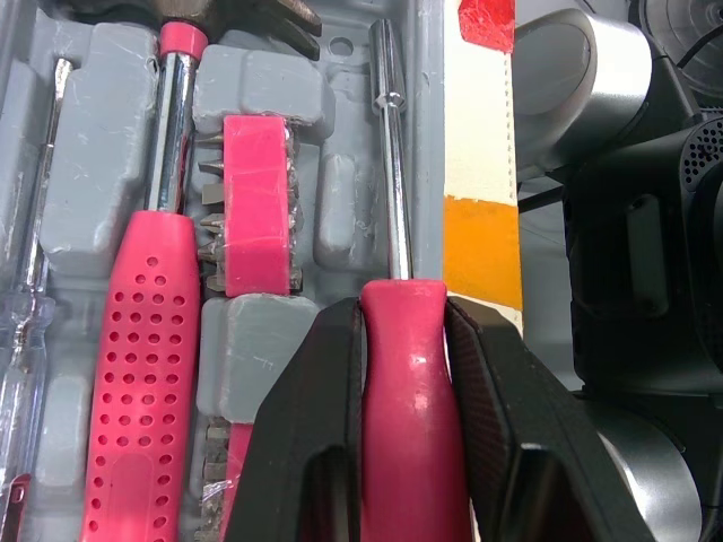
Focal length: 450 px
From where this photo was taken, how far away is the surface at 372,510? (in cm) 7.4
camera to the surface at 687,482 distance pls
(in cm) 21.5
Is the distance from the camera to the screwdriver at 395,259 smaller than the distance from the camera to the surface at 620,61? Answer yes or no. yes
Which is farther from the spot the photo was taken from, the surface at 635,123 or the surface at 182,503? surface at 635,123
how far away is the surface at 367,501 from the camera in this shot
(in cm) 7.4
